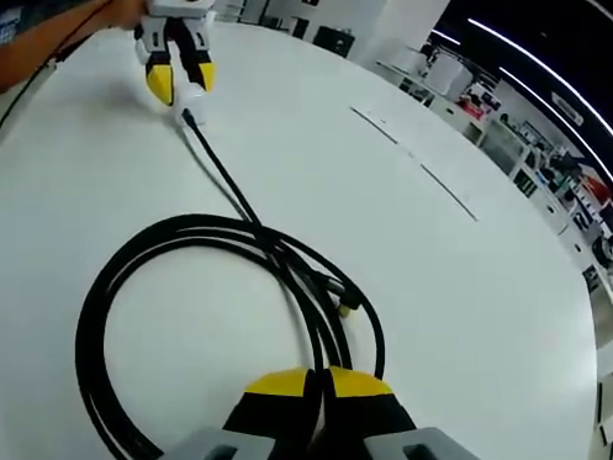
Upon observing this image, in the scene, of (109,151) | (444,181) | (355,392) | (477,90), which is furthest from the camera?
(477,90)

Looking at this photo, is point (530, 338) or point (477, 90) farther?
point (477, 90)

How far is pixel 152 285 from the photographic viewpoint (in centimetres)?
12.9

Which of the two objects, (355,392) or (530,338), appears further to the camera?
(530,338)

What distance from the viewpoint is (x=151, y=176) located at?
184 mm

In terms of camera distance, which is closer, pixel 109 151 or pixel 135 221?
pixel 135 221

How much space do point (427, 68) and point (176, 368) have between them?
129.19 inches

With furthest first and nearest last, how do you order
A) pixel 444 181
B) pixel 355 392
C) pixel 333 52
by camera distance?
pixel 333 52 → pixel 444 181 → pixel 355 392

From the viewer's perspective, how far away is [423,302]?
0.609 ft

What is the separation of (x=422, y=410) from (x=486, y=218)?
347 mm

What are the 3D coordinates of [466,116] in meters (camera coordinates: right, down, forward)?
(1.376, -1.040, 1.817)

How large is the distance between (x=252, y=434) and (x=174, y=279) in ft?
0.35

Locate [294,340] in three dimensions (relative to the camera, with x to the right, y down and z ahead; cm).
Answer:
(-0.7, 6.1, 13.6)

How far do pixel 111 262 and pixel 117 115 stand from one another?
22.6cm

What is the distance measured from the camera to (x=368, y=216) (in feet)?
0.77

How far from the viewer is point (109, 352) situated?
0.09 metres

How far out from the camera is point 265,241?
0.555 ft

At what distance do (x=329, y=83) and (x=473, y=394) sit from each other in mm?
646

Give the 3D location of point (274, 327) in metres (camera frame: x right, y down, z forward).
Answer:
(-0.018, 0.054, 0.138)

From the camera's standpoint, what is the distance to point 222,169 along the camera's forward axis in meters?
0.20

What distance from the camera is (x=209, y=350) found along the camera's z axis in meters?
0.12

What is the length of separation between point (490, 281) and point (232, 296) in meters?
0.27

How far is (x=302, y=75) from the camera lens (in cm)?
53.6
